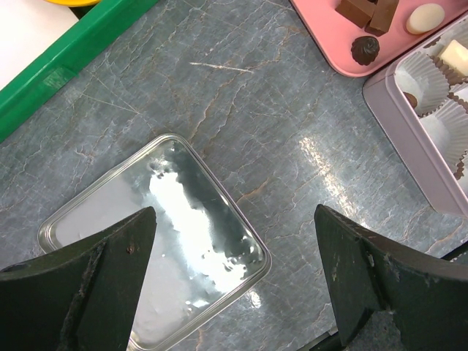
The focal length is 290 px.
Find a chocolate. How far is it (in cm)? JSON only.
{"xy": [364, 47], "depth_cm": 29.4}
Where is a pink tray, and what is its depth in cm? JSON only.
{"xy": [332, 31], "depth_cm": 30.4}
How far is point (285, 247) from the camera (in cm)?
31.5
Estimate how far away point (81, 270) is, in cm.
7.9
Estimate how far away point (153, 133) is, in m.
0.302
